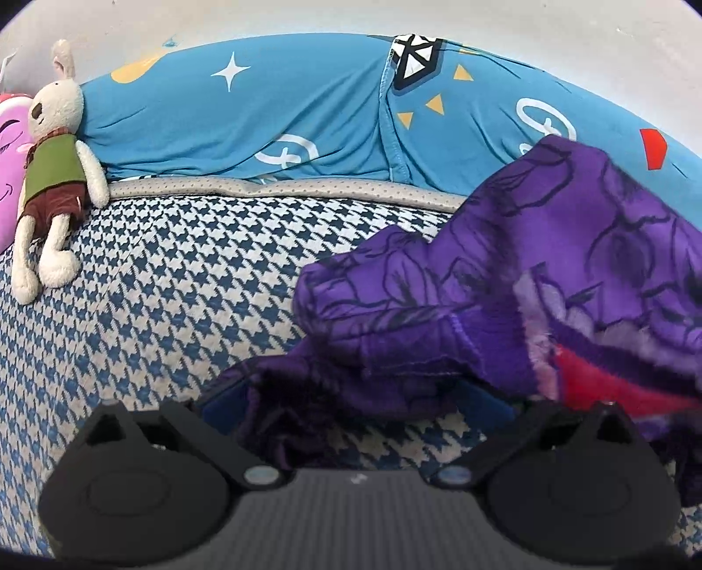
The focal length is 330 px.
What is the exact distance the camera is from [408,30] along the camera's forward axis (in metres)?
0.30

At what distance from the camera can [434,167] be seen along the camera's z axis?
325mm

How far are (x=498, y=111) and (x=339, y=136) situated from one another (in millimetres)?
175

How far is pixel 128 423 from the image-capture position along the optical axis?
70 millimetres

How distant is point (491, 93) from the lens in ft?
0.90

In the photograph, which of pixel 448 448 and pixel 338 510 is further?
pixel 448 448

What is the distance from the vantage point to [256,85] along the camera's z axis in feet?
0.97

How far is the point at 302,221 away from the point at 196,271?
4.34 inches

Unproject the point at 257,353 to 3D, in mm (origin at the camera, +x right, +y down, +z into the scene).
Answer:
(-70, 35, 218)

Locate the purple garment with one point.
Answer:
(505, 290)

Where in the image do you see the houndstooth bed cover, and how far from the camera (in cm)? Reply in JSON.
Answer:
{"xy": [176, 298], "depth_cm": 24.3}

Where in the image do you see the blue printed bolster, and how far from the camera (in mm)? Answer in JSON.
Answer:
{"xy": [272, 119], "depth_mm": 315}

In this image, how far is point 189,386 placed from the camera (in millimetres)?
198

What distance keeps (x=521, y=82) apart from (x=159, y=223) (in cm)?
41.7

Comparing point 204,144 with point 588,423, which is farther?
point 204,144

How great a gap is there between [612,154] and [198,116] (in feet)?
1.66

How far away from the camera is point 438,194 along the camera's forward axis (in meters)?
0.33

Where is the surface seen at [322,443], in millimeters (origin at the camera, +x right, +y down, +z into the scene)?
(-21, 83, 180)

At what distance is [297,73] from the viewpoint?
0.939 feet

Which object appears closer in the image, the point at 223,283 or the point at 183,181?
the point at 223,283
